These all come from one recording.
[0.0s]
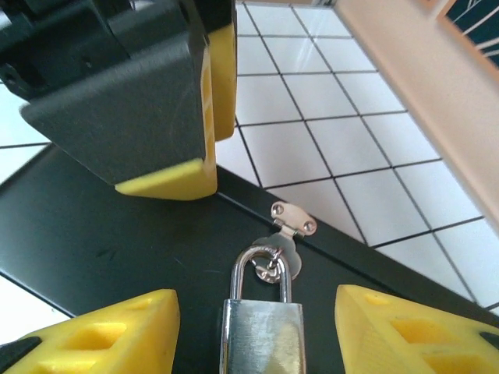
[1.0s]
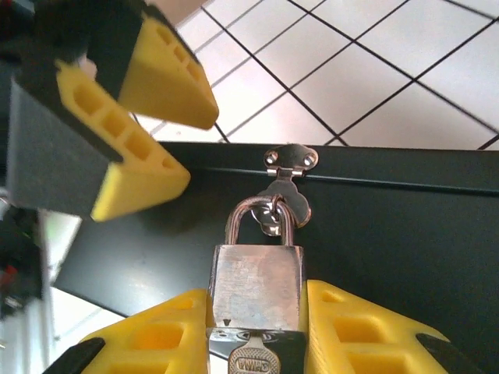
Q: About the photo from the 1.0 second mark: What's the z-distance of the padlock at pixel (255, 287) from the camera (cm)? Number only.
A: 8.3
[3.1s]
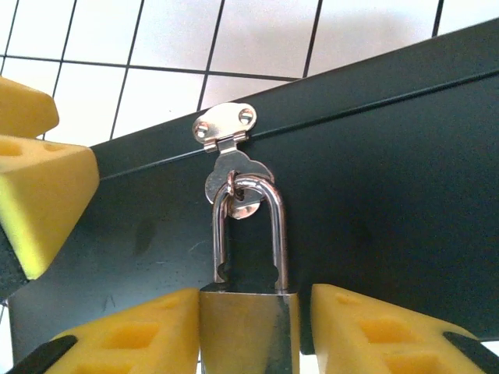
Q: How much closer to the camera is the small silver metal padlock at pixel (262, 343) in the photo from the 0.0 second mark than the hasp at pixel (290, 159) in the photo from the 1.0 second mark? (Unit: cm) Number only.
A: 2.1
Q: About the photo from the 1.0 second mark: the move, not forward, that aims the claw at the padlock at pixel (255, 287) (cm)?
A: left by 0.0 and up by 1.2
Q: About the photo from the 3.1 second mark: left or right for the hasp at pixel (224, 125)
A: left
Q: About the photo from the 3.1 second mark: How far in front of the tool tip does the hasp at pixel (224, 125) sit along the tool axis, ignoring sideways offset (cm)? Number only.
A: 3.3
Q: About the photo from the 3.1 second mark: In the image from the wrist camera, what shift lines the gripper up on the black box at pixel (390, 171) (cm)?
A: right by 3.8 and up by 3.8
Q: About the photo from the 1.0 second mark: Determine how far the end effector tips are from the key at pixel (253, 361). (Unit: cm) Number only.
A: 2.0
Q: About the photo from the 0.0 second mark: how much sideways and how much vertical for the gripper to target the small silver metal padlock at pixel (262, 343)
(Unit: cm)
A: right by 0.2 and down by 1.8
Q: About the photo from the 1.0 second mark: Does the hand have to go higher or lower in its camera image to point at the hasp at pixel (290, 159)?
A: up
